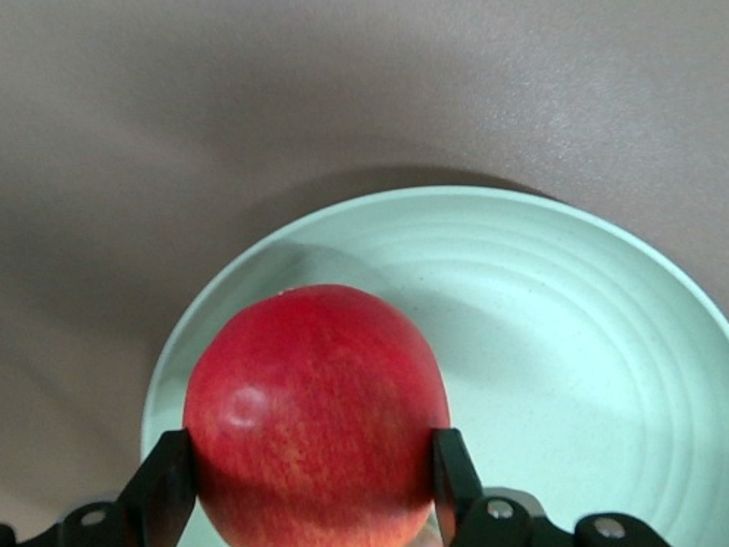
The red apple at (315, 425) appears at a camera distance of 131 millimetres.
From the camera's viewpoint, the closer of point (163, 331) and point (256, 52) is point (256, 52).
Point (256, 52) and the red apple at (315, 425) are 128 millimetres apart.
